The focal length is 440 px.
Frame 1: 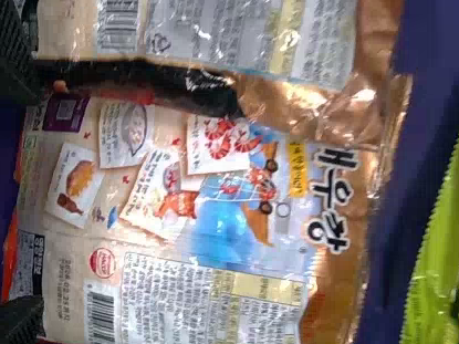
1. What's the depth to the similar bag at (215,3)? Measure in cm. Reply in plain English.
The similar bag at (215,3) sits 18 cm from the camera.
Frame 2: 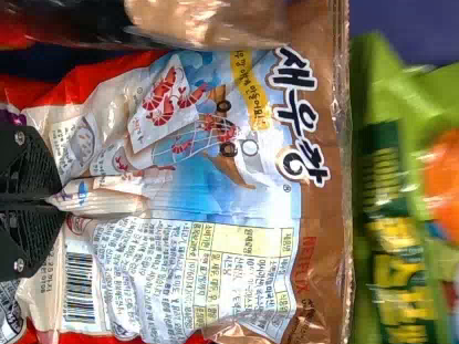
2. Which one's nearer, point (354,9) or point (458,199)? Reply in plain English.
In this photo, of point (354,9) and point (458,199), the one closer to the camera is point (458,199).
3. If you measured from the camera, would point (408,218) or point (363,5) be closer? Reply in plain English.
Comparing how far point (408,218) and point (363,5) are from the camera, the nearer is point (408,218).
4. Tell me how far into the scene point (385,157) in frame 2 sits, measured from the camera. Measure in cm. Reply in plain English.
Point (385,157) in frame 2 is at a depth of 20 cm.
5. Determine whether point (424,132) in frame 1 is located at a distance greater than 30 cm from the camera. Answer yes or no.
No.
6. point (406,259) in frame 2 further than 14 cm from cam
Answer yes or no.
Yes.
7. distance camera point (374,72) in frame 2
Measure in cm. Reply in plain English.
Point (374,72) in frame 2 lies at roughly 21 cm from the camera.
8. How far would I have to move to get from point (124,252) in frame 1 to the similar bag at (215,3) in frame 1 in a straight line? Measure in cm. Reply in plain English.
Measured point to point, point (124,252) in frame 1 and the similar bag at (215,3) in frame 1 are 12 cm apart.
